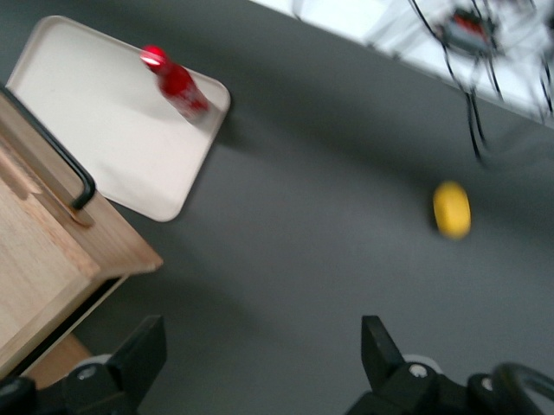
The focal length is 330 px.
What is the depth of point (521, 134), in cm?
58.7
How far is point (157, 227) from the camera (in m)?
0.59
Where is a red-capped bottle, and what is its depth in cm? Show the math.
Position in the image: (179, 90)
Edge pixels: (160, 90), (187, 72)
Span in the image = √((187 − 160)² + (90 − 72)²) = 32 px
Real span ≈ 4.6 cm
Depth = focal length × real span / span in the image = 330 × 4.6 / 32 = 47.4 cm
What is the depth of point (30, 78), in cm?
60.6
